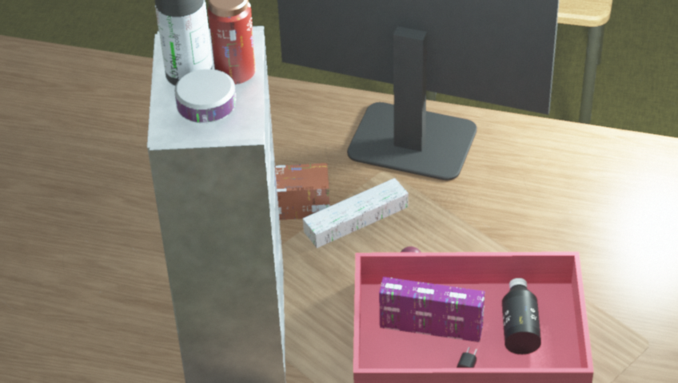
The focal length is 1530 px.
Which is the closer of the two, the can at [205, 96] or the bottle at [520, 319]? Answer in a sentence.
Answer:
Of the can at [205, 96] and the bottle at [520, 319], the one in front from the camera's view is the can.
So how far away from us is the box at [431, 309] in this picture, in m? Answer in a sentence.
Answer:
The estimated depth of the box at [431, 309] from the camera is 2.53m.
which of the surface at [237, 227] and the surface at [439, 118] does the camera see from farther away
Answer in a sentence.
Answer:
Between the surface at [439, 118] and the surface at [237, 227], the one that lies farther from the camera is the surface at [439, 118].
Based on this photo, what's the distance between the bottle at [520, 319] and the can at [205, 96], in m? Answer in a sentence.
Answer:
Between the bottle at [520, 319] and the can at [205, 96], the distance is 0.70m.
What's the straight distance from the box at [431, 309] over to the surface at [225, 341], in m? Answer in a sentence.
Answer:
The 3D distance between the box at [431, 309] and the surface at [225, 341] comes to 0.35m.
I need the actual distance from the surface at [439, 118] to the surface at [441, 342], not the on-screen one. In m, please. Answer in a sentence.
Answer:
The Euclidean distance from the surface at [439, 118] to the surface at [441, 342] measures 0.55m.
